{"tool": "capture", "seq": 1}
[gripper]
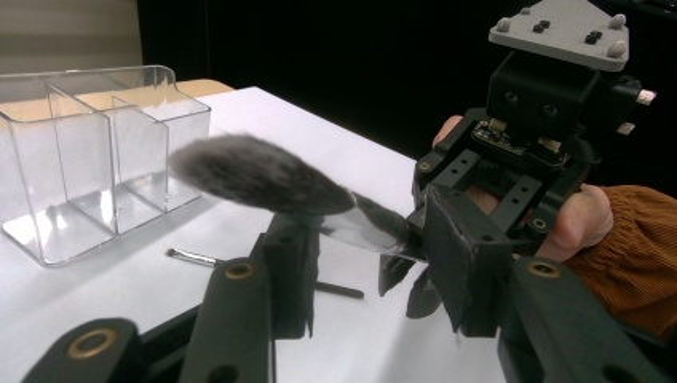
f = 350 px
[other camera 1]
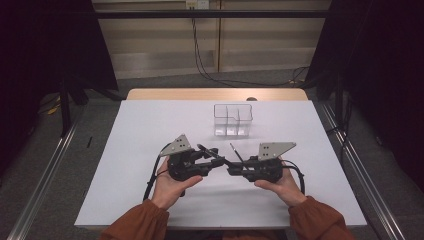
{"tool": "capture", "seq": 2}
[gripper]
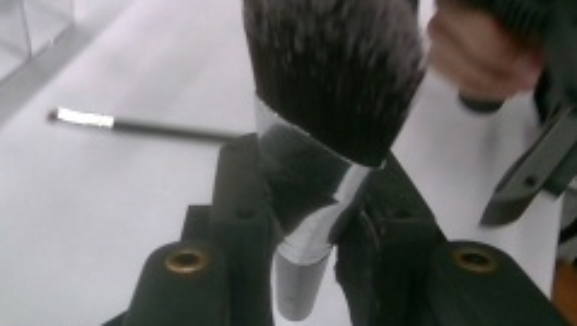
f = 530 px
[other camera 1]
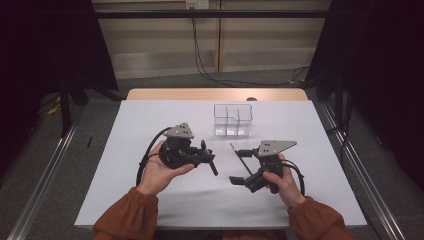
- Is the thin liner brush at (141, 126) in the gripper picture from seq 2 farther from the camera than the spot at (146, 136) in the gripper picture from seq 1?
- yes
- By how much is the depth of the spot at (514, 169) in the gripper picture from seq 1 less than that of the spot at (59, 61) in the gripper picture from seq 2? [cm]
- 11.1cm
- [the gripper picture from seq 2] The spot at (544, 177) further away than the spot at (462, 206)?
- no
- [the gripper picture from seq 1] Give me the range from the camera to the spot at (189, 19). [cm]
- 105.9cm
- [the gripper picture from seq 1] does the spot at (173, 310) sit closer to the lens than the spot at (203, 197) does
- yes
